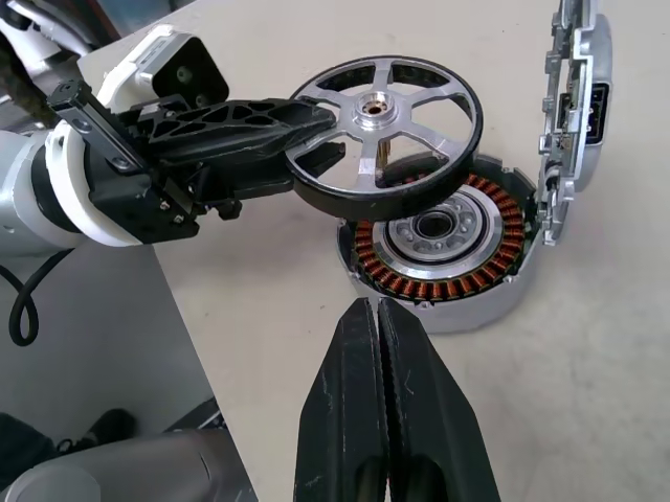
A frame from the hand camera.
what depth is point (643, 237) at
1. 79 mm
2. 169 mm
2
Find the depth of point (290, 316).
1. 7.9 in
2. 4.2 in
1
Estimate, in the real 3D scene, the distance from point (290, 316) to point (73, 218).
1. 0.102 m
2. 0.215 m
1
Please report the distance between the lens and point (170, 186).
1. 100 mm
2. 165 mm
2
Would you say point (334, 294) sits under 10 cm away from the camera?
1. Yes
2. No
2
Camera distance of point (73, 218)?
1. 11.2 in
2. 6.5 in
2
